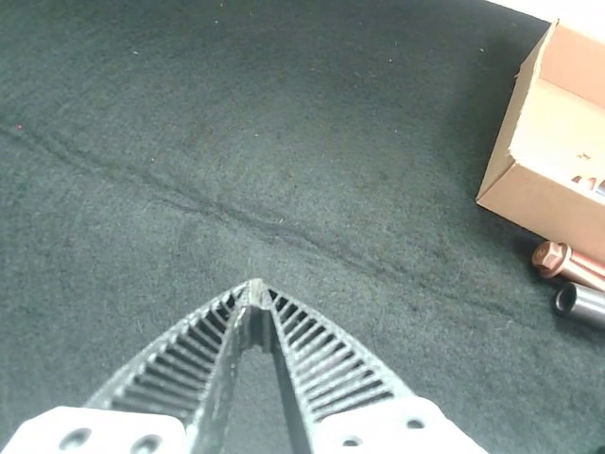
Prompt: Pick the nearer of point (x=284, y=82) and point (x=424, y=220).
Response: point (x=424, y=220)

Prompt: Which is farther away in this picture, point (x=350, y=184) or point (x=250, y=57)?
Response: point (x=250, y=57)

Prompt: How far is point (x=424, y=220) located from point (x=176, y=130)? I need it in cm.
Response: 13.4

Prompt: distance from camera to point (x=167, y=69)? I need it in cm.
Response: 23.9

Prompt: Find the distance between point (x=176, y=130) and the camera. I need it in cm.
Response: 21.7

